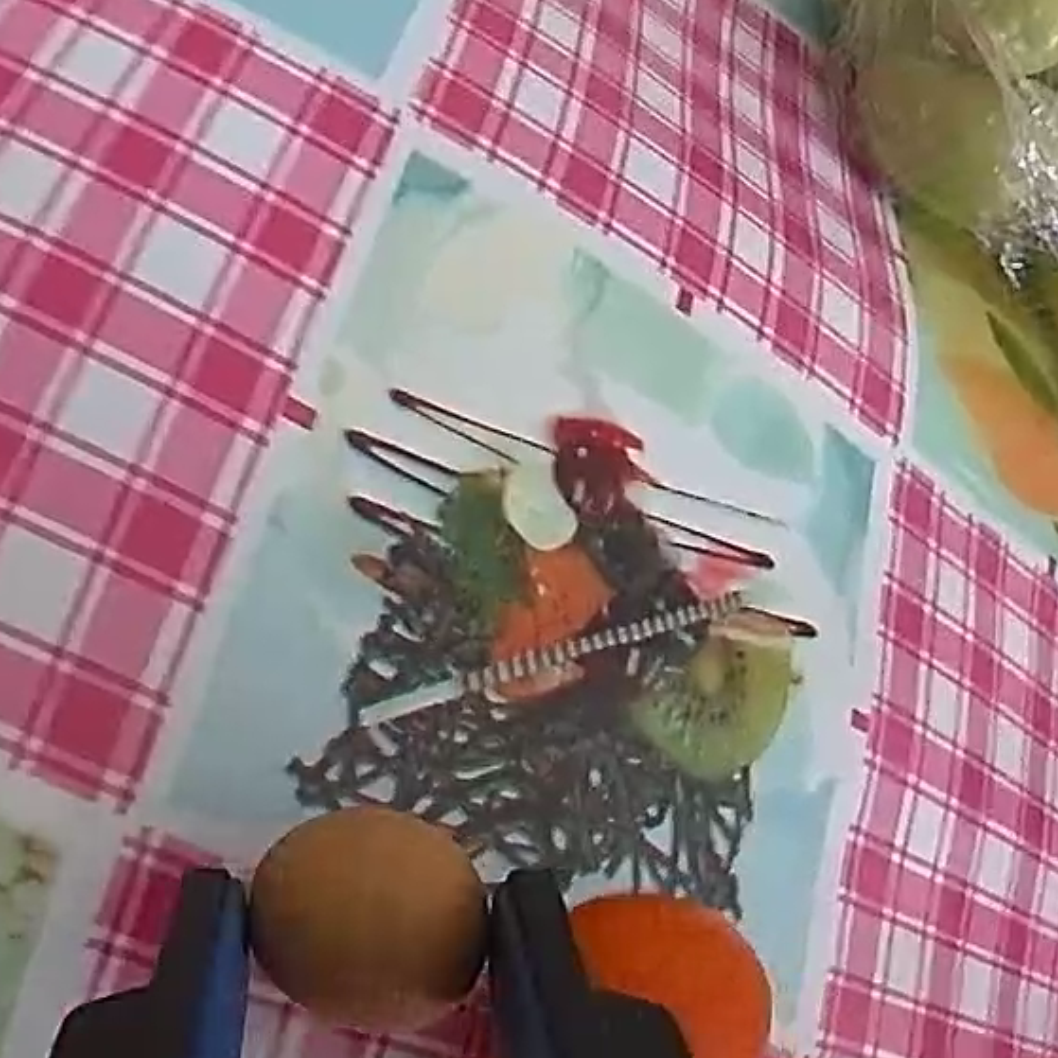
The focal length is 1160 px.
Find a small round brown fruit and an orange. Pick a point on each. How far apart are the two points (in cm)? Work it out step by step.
Small round brown fruit: pixel (366, 909), depth ≈ 11.9 cm
Orange: pixel (670, 951), depth ≈ 13.3 cm
Offset across the image ≈ 3.8 cm
Depth offset = 13.3 − 11.9 = 1.4 cm
Total distance = √(offset across the image² + depth offset²) = √(3.8² + 1.4²) = 4.0 cm
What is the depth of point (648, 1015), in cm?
9.1
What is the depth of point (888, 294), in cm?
24.5
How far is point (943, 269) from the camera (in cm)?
26.6
